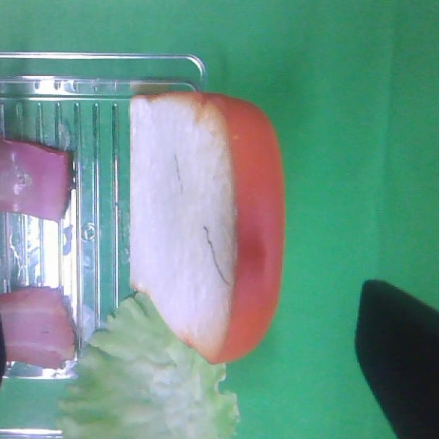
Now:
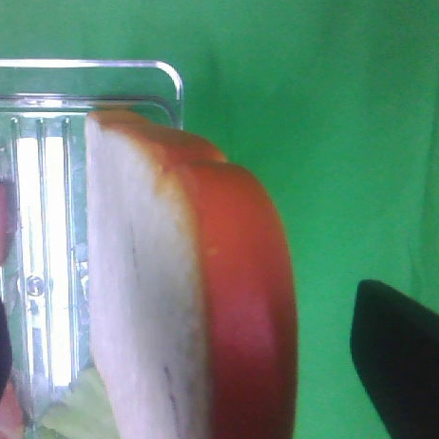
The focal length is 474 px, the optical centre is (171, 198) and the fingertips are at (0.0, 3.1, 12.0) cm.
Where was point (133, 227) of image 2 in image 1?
[177, 156]
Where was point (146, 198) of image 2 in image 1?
[189, 128]
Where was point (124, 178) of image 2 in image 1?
[170, 125]
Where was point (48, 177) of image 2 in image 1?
[100, 148]
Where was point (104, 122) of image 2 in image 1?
[150, 95]
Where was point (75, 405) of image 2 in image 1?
[117, 327]
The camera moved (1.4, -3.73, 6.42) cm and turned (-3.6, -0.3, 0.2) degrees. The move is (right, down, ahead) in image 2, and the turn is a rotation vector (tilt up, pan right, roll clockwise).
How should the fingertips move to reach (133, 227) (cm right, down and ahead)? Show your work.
Same point in image 1: (177, 156)
Lens distortion: small
Corrected for the turn = (177, 156) rotated by (3.6, 0.3, -0.2) degrees = (179, 126)
Shift in y = 126 − 227 = -101 px
Pixels from centre = 126 − 198 = -72 px
Depth = (focal length × move down − pixels from centre × move ahead) / shift = (474 × (-3.73) − (-72) × 6.42) / (-101) = (-1768.02 − (-462.24)) / (-101) = -1305.78 / (-101) = 12.9 cm
Right of the camera = (x − centre x) × depth / focal length = (133 − 171) × 12.9 / 474 = -1.0 cm
Down from the camera = (y − centre y) × depth / focal length = (227 − 198) × 12.9 / 474 = 0.8 cm
Offset = (right, down, depth) − fingertips = (-1.0, 0.8, 12.9) − (0.0, 3.1, 12.0) = (-1.0, -2.3, 0.9) cm
Between the fingers? no
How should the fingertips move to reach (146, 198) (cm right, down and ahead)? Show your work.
Same point in image 1: (189, 128)
Lens distortion: small
Corrected for the turn = (189, 128) rotated by (3.6, 0.3, -0.2) degrees = (191, 97)
Shift in y = 97 − 198 = -101 px
Pixels from centre = 97 − 198 = -101 px
Depth = (focal length × move down − pixels from centre × move ahead) / shift = (474 × (-3.73) − (-101) × 6.42) / (-101) = (-1768.02 − (-648.42)) / (-101) = -1119.6 / (-101) = 11.1 cm
Right of the camera = (x − centre x) × depth / focal length = (146 − 171) × 11.1 / 474 = -0.6 cm
Down from the camera = (y − centre y) × depth / focal length = (198 − 198) × 11.1 / 474 = 0.0 cm
Offset = (right, down, depth) − fingertips = (-0.6, 0.0, 11.1) − (0.0, 3.1, 12.0) = (-0.6, -3.1, -0.9) cm
Between the fingers? no
